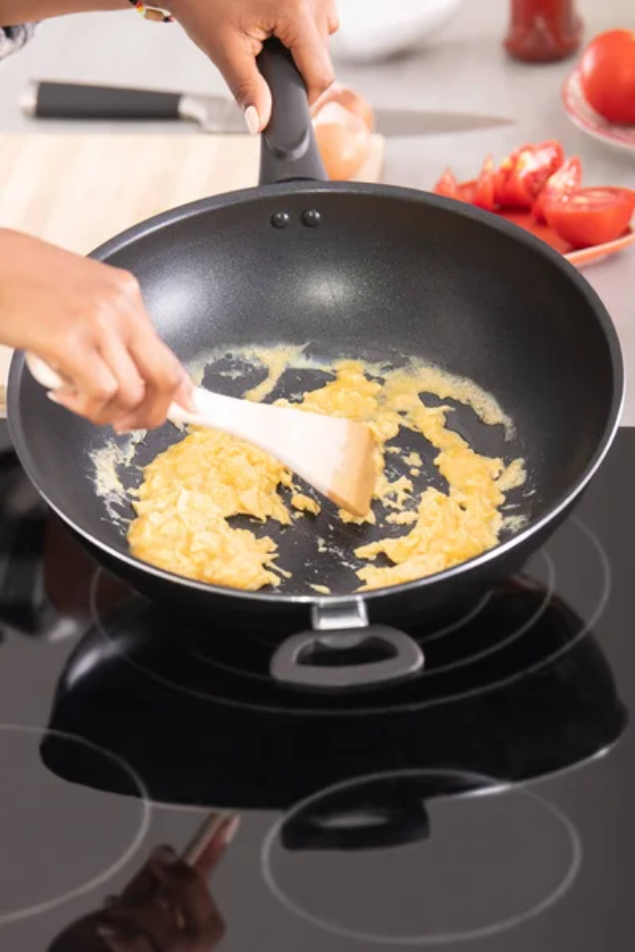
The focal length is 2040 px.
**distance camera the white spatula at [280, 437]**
0.958 meters.

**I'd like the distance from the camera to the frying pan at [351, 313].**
1.077 meters.

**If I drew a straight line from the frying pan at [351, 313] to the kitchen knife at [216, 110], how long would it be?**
0.231 meters.

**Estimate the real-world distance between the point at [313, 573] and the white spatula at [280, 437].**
0.066 meters.

